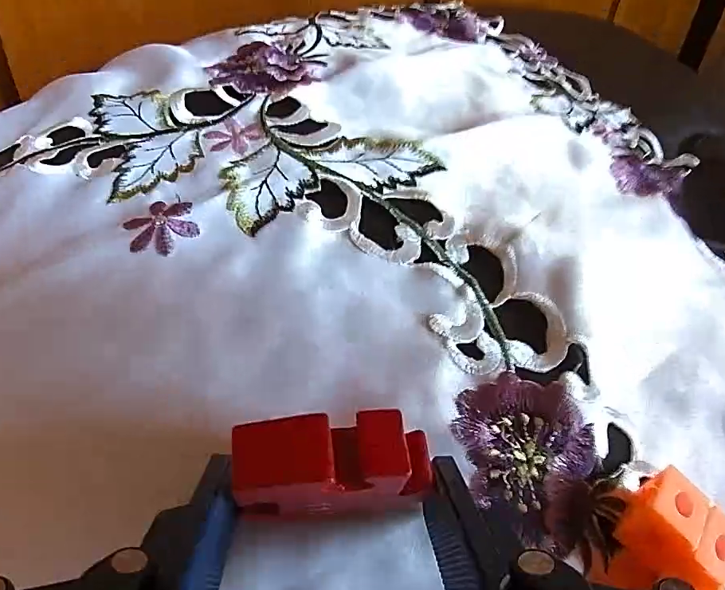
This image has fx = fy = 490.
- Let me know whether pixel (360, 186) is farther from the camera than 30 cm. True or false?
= False
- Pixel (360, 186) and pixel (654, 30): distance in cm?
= 82.9
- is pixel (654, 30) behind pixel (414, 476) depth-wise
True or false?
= True
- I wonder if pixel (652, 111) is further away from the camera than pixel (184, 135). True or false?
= True
